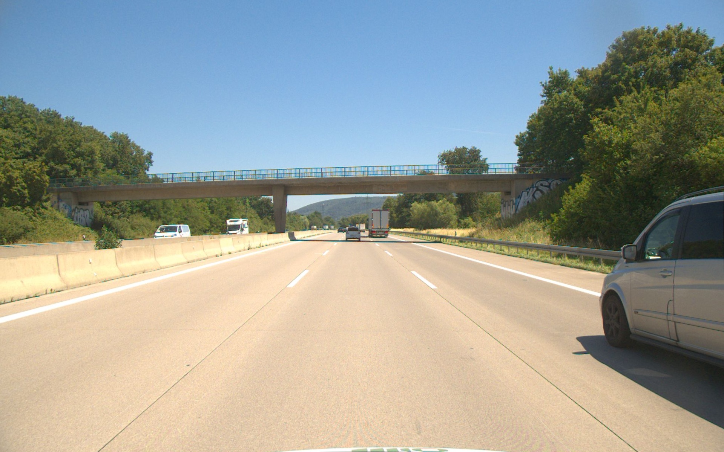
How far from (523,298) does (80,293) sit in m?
9.97

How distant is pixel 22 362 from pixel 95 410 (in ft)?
8.16

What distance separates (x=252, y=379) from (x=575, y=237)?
33.3m

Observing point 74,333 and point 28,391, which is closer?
point 28,391

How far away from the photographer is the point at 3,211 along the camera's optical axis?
207ft

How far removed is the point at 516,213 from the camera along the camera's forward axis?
194ft

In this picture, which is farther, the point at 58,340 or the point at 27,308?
the point at 27,308

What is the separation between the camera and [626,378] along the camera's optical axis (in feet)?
20.5

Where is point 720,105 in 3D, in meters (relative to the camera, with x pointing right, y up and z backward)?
(14.16, 4.48, -24.46)

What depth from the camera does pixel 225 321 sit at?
9.81m

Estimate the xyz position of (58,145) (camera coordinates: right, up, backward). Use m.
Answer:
(-40.55, 9.53, -79.80)

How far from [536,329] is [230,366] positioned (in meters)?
4.83

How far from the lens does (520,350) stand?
771cm

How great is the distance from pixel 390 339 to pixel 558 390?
3.05m

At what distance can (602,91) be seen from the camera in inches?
2092

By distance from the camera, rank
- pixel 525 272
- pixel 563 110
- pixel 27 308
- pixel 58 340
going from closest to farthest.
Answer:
pixel 58 340 < pixel 27 308 < pixel 525 272 < pixel 563 110

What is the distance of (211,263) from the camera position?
2436 centimetres

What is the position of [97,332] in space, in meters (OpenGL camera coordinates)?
(-3.89, -1.51, -8.76)

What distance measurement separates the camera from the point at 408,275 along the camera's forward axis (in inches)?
776

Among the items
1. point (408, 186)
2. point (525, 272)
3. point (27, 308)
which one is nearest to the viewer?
point (27, 308)

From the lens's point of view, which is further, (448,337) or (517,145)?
(517,145)

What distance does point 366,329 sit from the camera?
30.2 ft

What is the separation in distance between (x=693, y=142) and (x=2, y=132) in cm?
7181
